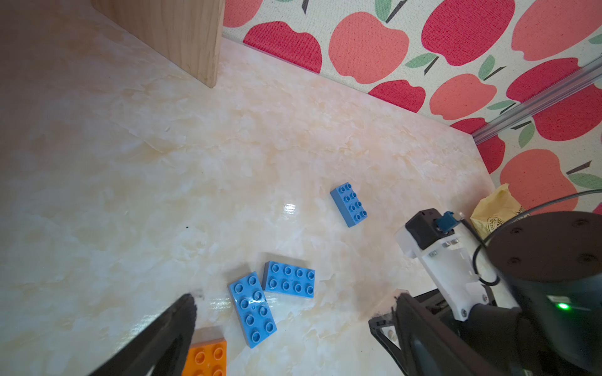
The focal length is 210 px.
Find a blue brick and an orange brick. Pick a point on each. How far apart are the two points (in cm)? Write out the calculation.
Blue brick: pixel (258, 324), depth ≈ 22.7 cm
Orange brick: pixel (205, 359), depth ≈ 19.8 cm
Offset across the image ≈ 4.5 cm
Depth offset = 22.7 - 19.8 = 2.9 cm
Total distance = sqrt(offset across the image^2 + depth offset^2) = sqrt(4.5^2 + 2.9^2) = 5.4 cm
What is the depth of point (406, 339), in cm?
8.7
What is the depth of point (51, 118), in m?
0.242
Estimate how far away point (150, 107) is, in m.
0.295
